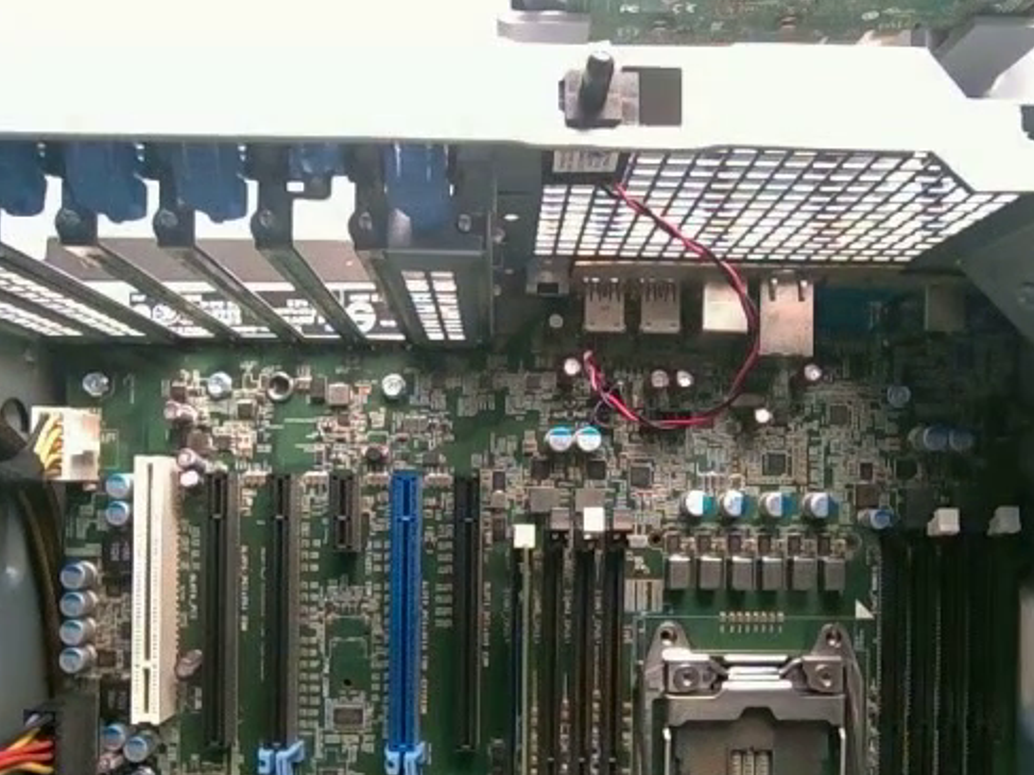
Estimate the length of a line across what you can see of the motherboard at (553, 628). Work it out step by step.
Actual size: about 27.5 cm
Edges: (67, 666), (888, 602)
Size in pixels = sqrt((888 - 67)^2 + (666 - 602)^2) = 823 px
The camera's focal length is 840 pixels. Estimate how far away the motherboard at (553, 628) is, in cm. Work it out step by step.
Distance from the camera = focal length * actual size / size in pixels = 840 * 27.5 / 823 = 28.1 cm
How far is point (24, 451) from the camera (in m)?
0.242
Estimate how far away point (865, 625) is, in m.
0.283
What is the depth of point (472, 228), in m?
0.173
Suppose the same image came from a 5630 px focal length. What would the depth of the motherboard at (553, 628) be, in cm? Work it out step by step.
Distance from the camera = focal length * actual size / size in pixels = 5630 * 27.5 / 823 = 188.1 cm
